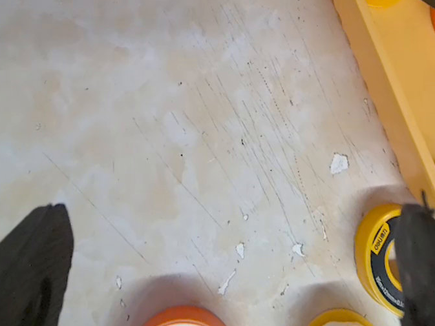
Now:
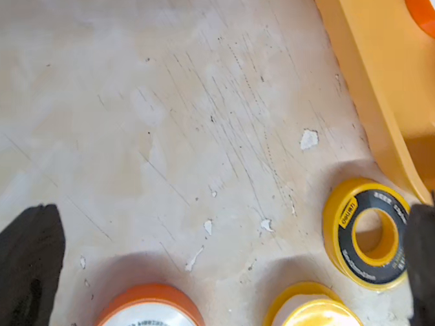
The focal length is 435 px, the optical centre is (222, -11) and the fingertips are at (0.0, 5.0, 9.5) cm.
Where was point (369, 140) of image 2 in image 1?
[400, 165]
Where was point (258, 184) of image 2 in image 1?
[289, 208]
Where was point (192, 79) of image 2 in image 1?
[223, 102]
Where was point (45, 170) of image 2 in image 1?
[83, 190]
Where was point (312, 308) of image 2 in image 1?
out of view
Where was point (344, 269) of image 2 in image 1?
[377, 297]
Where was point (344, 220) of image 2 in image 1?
[376, 246]
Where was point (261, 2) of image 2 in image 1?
[289, 27]
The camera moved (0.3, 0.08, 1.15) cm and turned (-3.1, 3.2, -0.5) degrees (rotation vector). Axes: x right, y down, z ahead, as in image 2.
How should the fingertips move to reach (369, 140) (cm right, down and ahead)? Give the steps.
Same point in image 1: (400, 165)
Lens distortion: small
With the camera's turn undone = (400, 165) rotated by (3.1, -3.2, 0.5) degrees = (368, 136)
Parallax in y = 136 - 140 = -4 px, too small to triangulate
Estimated depth ~ 26.7 cm
Right of the camera ~ 9.0 cm
Down from the camera ~ 8.7 cm
Offset = (right, down, depth) - fingertips = (9.0, 8.7, 26.7) - (0.0, 5.0, 9.5) = (9.0, 3.7, 17.2) cm
If I closed now, would that point be between the fingertips? no
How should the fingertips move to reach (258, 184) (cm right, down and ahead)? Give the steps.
Same point in image 1: (289, 208)
Lens distortion: small
With the camera's turn undone = (289, 208) rotated by (3.1, -3.2, 0.5) degrees = (261, 178)
Parallax in y = 178 - 184 = -6 px, too small to triangulate
Estimated depth ~ 27.1 cm
Right of the camera ~ 2.3 cm
Down from the camera ~ 11.5 cm
Offset = (right, down, depth) - fingertips = (2.3, 11.5, 27.1) - (0.0, 5.0, 9.5) = (2.3, 6.5, 17.6) cm
If I closed now, would that point be between the fingertips? no
